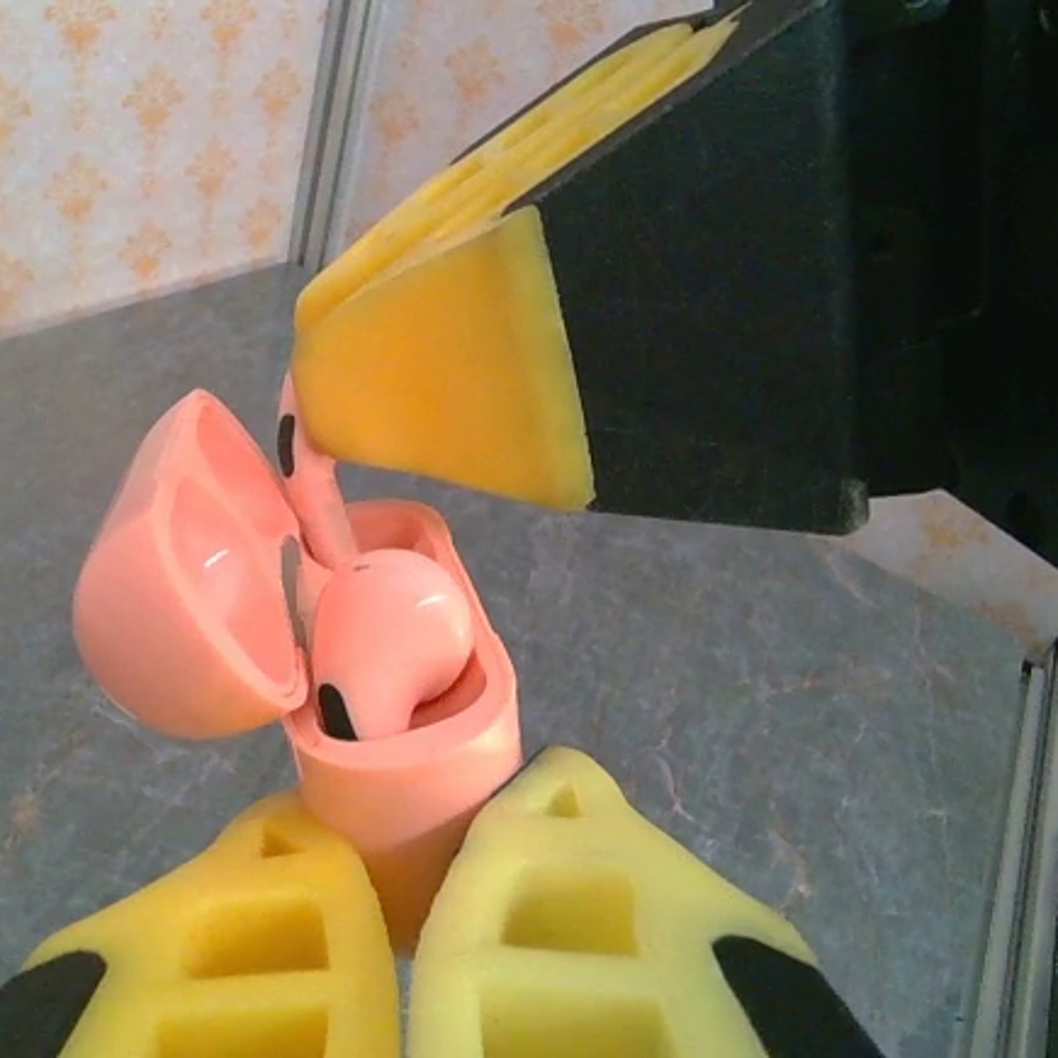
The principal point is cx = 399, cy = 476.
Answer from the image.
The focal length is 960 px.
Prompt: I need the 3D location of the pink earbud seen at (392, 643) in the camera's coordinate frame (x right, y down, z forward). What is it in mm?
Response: (-1, 14, 83)

